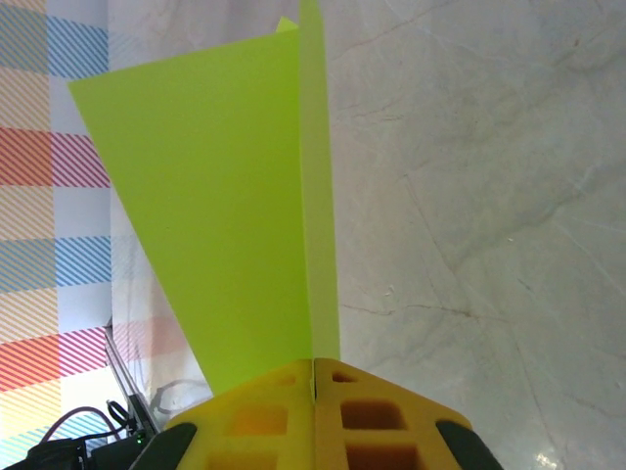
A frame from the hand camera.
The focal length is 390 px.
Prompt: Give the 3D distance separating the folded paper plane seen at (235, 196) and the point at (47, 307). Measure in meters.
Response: 0.709

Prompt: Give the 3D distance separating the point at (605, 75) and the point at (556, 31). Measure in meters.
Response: 0.020

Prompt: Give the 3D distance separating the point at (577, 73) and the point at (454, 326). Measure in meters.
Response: 0.089

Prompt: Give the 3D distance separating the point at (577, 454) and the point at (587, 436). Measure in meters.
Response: 0.007

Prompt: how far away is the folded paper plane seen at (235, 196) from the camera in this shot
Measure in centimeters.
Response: 10.9

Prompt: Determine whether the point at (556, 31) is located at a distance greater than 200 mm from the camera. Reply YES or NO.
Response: NO

